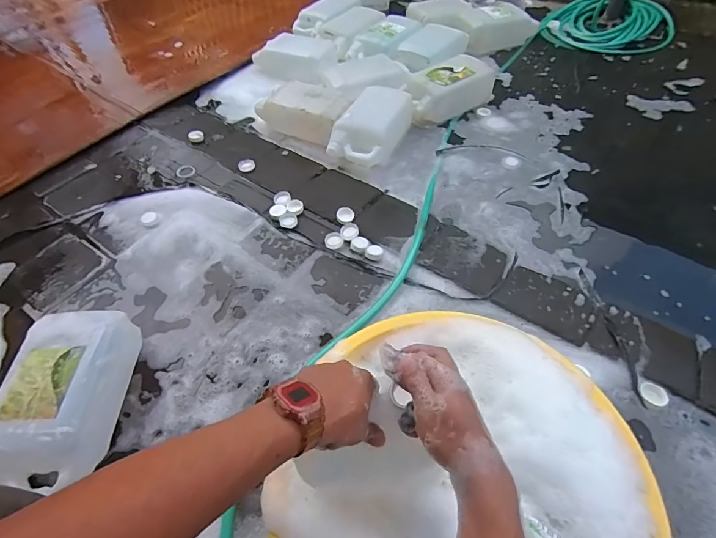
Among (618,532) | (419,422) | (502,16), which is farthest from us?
(502,16)

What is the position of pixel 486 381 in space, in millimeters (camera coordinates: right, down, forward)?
(192, 168, 582)

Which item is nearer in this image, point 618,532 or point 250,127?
point 618,532

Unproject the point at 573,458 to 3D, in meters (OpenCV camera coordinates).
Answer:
(0.277, 0.244, 0.501)

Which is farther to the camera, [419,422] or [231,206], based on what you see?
[231,206]

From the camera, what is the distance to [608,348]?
2.546ft

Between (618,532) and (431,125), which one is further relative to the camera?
(431,125)

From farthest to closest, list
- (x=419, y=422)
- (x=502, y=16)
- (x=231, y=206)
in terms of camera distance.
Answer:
(x=502, y=16)
(x=231, y=206)
(x=419, y=422)

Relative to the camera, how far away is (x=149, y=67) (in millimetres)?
1669

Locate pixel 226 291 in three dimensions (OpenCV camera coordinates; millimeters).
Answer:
(-310, 54, 917)

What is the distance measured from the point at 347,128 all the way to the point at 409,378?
962 mm

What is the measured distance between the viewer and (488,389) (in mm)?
578

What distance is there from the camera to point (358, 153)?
1.19 metres

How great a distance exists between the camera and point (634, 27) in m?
1.73

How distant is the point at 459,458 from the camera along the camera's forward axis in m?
0.35

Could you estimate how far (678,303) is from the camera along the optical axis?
87.5 centimetres

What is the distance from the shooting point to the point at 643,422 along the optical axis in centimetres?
70.5

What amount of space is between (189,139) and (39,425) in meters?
0.98

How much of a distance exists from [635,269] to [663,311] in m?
0.12

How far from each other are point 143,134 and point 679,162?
1.86 m

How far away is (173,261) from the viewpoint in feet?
3.25

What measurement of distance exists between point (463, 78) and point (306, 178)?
2.197 ft

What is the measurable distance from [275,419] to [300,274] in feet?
2.06
